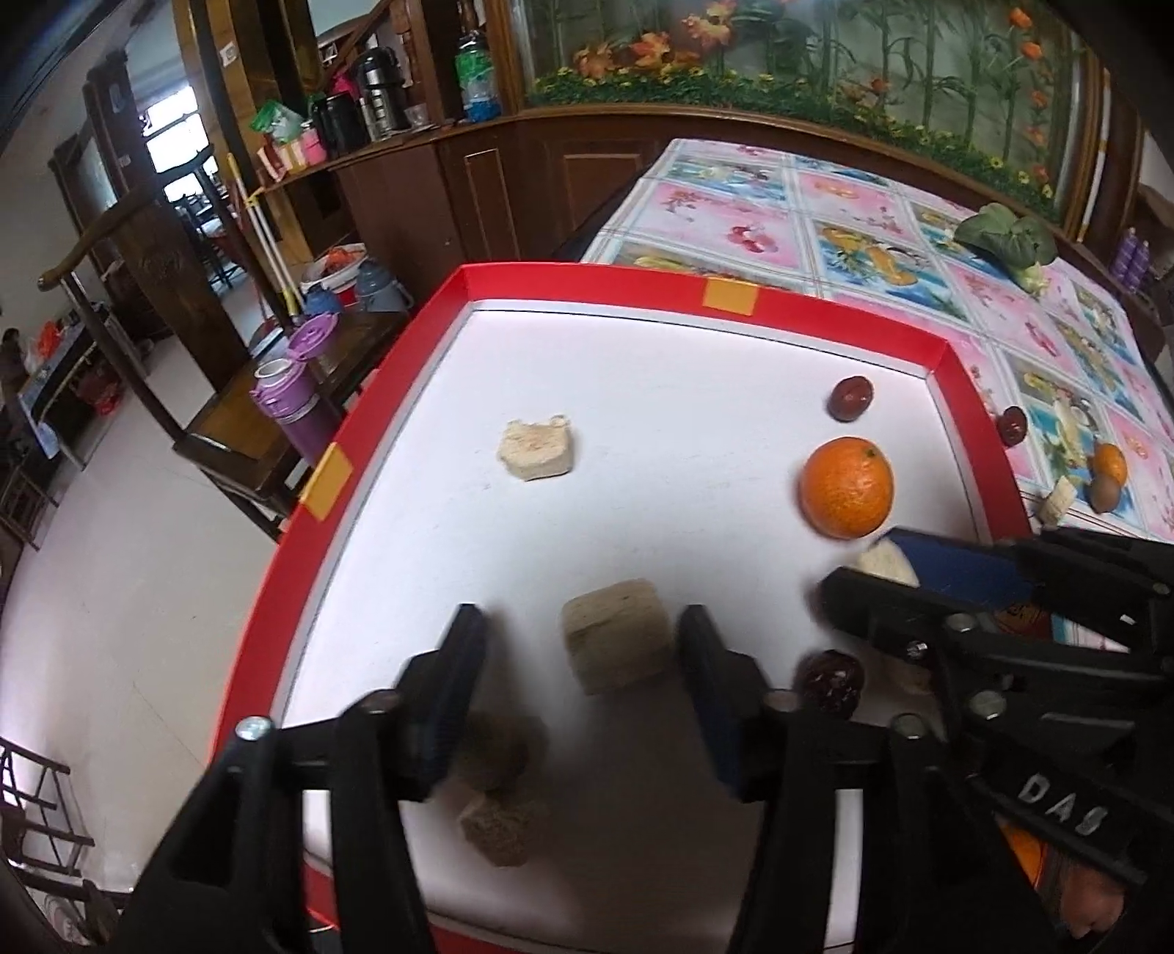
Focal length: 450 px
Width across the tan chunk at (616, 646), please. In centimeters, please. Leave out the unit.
2.6

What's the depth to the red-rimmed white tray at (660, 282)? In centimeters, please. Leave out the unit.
19.4

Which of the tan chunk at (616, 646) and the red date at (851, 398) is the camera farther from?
red date

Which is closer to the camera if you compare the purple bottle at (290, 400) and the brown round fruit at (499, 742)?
brown round fruit

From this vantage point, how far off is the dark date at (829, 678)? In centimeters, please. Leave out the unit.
10.2

